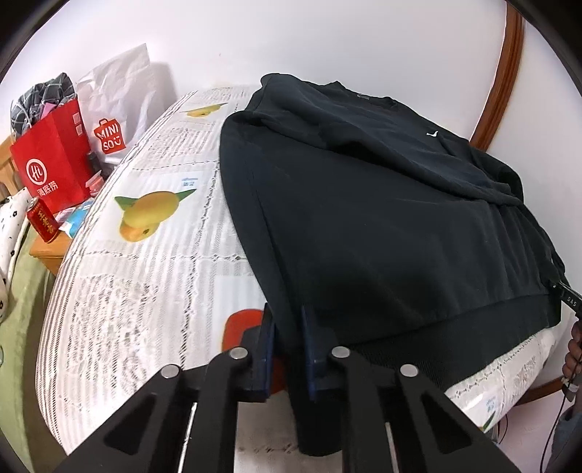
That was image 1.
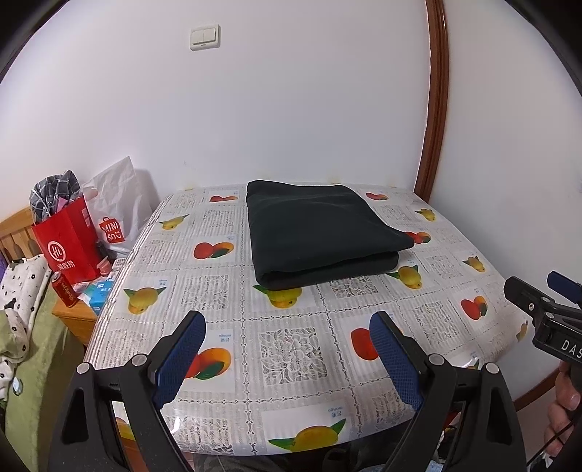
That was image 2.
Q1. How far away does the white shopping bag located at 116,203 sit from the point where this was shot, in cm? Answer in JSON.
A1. {"answer_cm": 52.7}

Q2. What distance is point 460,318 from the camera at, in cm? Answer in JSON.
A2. {"answer_cm": 28.1}

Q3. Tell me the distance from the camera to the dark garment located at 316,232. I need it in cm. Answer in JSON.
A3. {"answer_cm": 36.9}

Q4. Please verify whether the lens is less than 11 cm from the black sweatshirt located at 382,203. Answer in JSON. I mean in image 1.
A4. {"answer": false}

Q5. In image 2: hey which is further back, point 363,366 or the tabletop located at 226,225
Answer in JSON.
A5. {"answer": "tabletop located at 226,225"}

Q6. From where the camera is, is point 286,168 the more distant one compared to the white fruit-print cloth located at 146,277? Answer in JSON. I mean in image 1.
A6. {"answer": true}

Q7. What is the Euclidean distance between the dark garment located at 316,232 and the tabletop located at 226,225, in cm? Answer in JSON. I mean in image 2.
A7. {"answer_cm": 22.9}

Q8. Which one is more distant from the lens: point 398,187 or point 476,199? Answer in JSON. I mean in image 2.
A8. {"answer": "point 398,187"}

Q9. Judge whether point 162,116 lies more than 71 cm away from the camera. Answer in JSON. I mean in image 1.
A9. {"answer": false}

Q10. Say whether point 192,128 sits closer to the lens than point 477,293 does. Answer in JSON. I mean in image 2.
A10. {"answer": false}

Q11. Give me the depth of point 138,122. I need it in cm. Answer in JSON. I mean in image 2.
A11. {"answer_cm": 50.4}

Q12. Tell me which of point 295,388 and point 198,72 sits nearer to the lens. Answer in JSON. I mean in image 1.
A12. {"answer": "point 295,388"}

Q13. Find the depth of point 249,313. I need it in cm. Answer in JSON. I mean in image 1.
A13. {"answer_cm": 12.5}

